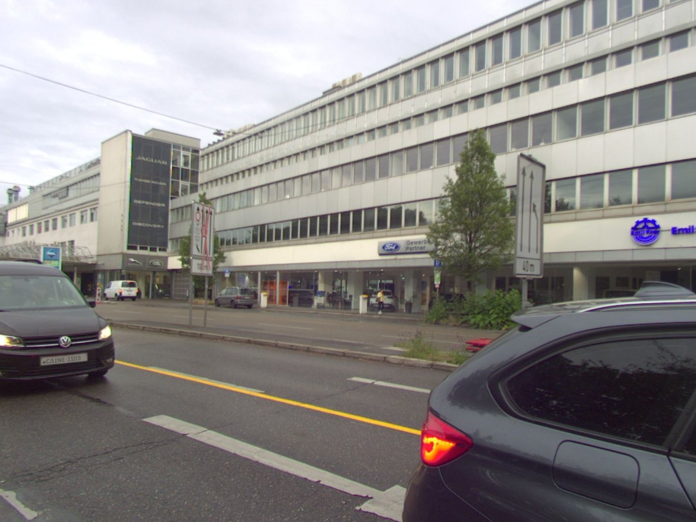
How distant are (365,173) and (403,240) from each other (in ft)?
20.8

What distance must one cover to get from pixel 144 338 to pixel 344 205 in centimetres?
2532

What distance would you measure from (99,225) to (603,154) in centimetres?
5720

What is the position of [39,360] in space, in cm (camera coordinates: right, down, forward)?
(-411, 128, 657)

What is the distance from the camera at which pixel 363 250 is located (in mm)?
35663

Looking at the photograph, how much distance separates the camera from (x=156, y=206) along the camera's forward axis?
60267mm

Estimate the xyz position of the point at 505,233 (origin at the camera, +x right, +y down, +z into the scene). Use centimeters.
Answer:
(748, -126, 2461)

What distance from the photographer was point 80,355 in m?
6.93

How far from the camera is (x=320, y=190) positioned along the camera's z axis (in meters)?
40.2

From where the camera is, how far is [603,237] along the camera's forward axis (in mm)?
23963

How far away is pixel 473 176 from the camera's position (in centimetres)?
2524

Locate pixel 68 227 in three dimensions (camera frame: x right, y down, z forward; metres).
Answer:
(-40.50, -4.79, 72.04)

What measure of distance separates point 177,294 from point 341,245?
3039 cm

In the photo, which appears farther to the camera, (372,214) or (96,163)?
(96,163)

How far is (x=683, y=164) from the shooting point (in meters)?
24.1

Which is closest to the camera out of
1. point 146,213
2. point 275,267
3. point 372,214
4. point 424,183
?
point 424,183

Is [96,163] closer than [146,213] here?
No

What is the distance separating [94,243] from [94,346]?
64516mm

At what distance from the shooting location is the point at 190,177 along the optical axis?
208 ft

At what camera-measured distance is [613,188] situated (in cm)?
2691

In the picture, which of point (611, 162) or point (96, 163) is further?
point (96, 163)

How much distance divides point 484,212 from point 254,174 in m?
35.2

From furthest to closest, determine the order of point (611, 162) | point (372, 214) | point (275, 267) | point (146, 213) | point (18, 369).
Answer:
point (146, 213), point (275, 267), point (372, 214), point (611, 162), point (18, 369)
